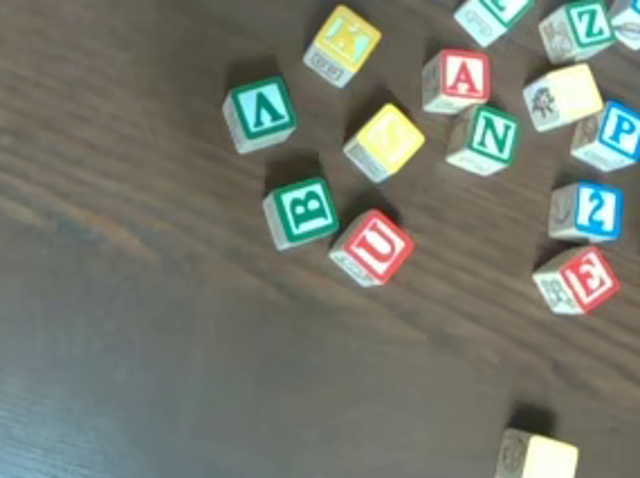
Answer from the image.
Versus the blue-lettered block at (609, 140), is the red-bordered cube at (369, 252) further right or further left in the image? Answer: left
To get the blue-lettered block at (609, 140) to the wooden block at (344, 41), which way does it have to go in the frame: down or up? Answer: up
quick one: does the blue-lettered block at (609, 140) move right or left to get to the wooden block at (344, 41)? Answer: left
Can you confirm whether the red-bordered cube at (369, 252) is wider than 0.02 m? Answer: yes
